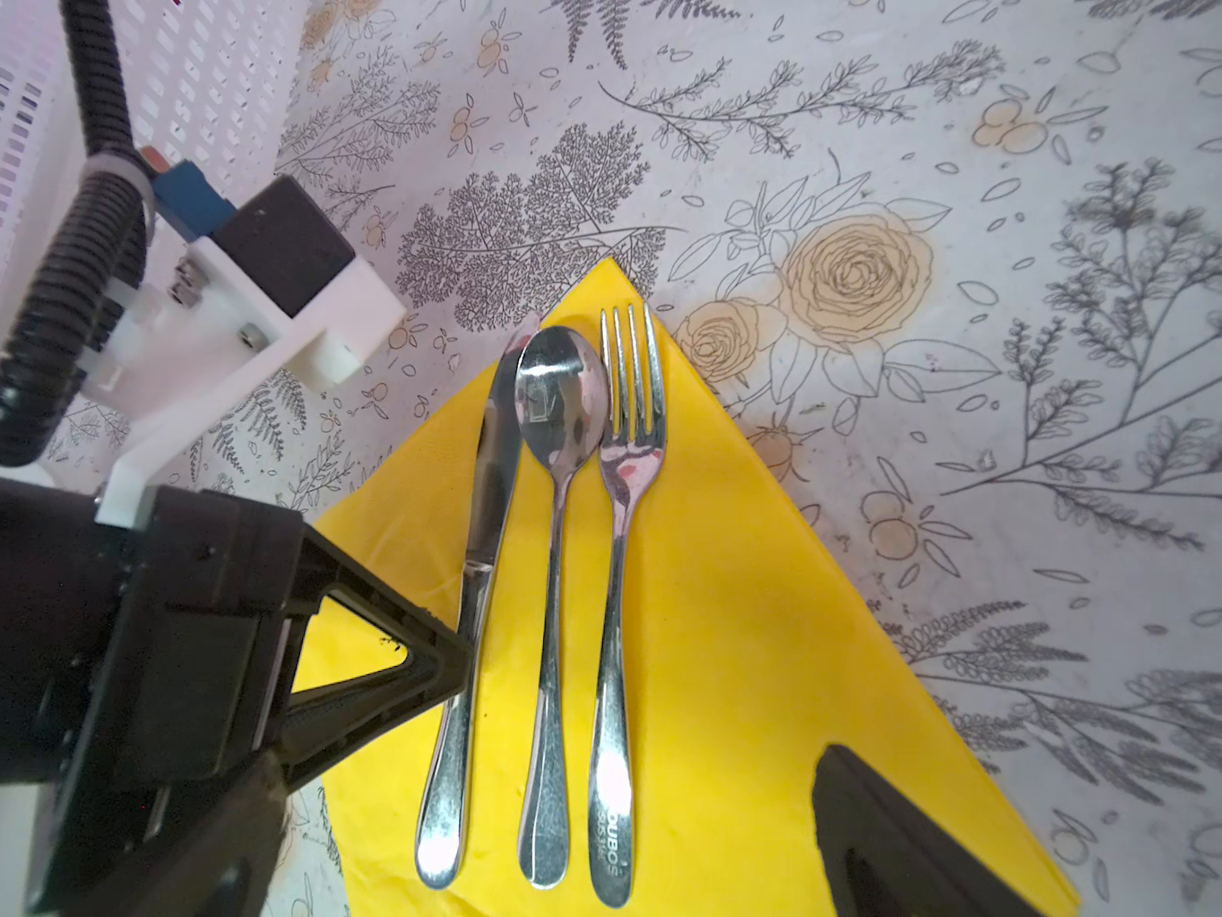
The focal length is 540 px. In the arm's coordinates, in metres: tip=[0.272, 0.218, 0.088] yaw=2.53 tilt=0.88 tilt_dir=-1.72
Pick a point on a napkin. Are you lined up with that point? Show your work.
Napkin: at (764, 663)
Going straight down, the gripper lands at: (665, 727)
Gap right in the image ≈ 0.029 m
Gap up in the image ≈ 0.016 m
Image right, in the arm's axes = (cos(yaw), sin(yaw)) = (cos(2.53), sin(2.53)) = (-0.819, 0.574)
Image up, in the arm's axes = (-sin(yaw), cos(yaw)) = (-0.574, -0.819)
Move = gap right · image right + gap up · image up = 0.029 · (-0.819, 0.574) + 0.016 · (-0.574, -0.819) = (-0.033, 0.004) m
Target = tip + move = (0.272, 0.218) + (-0.033, 0.004) = (0.239, 0.222) m
Length of the move = √((-0.033)² + 0.004²) = 0.033 m
Lined up (within 0.02 m)? 0.033 ≥ 0.02, so no
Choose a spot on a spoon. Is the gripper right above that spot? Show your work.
Spoon: at (560, 377)
Going straight down, the gripper lands at: (665, 727)
Gap right in the image ≈ -0.022 m
Gap up in the image ≈ 0.101 m
Image right, in the arm's axes = (cos(yaw), sin(yaw)) = (cos(2.53), sin(2.53)) = (-0.819, 0.574)
Image up, in the arm's axes = (-sin(yaw), cos(yaw)) = (-0.574, -0.819)
Move = gap right · image right + gap up · image up = -0.022 · (-0.819, 0.574) + 0.101 · (-0.574, -0.819) = (-0.040, -0.095) m
Target = tip + move = (0.272, 0.218) + (-0.040, -0.095) = (0.232, 0.123) m
Length of the move = √((-0.040)² + (-0.095)²) = 0.103 m
Lined up (within 0.02 m)? 0.103 ≥ 0.02, so no
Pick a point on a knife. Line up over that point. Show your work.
Knife: at (442, 814)
Going straight down, the gripper lands at: (665, 727)
Gap right in the image ≈ -0.079 m
Gap up in the image ≈ -0.028 m
Image right, in the arm's axes = (cos(yaw), sin(yaw)) = (cos(2.53), sin(2.53)) = (-0.819, 0.574)
Image up, in the arm's axes = (-sin(yaw), cos(yaw)) = (-0.574, -0.819)
Move = gap right · image right + gap up · image up = -0.079 · (-0.819, 0.574) + (-0.028) · (-0.574, -0.819) = (0.081, -0.022) m
Target = tip + move = (0.272, 0.218) + (0.081, -0.022) = (0.353, 0.196) m
Length of the move = √(0.081² + (-0.022)²) = 0.084 m
Lined up before the move (within 0.02 m)? 0.084 ≥ 0.02, so no
